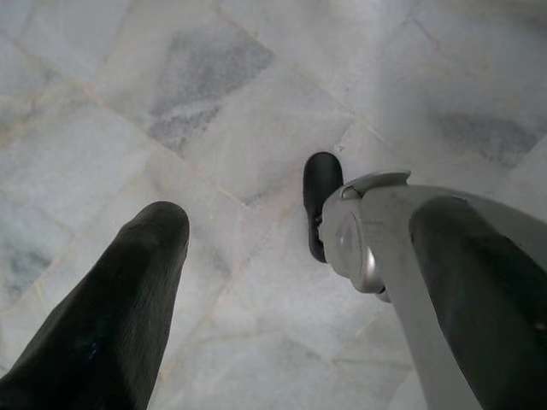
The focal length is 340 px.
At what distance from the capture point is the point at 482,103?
23.32 inches

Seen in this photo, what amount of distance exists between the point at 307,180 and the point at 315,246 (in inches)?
4.42

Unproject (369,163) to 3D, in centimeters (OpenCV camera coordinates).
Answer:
(16.5, -7.8, 60.7)

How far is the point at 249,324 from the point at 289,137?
35.1cm

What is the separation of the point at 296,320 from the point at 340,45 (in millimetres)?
495

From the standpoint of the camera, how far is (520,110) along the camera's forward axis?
59.5cm

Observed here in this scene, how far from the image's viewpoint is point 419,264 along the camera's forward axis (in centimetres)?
9.7

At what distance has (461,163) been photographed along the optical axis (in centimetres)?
60.6

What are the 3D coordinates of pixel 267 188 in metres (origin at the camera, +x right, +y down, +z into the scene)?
(-0.016, -0.035, 0.620)

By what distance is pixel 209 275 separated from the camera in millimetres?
637

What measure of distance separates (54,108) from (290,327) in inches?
22.87

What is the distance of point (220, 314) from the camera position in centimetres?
64.2

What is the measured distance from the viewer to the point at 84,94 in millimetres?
596

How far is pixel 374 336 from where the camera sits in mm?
624

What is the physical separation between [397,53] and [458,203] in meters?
0.577

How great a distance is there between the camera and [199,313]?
643mm

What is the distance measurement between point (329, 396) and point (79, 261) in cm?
53.6

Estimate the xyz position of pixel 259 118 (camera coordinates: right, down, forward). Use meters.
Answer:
(-0.029, -0.156, 0.599)
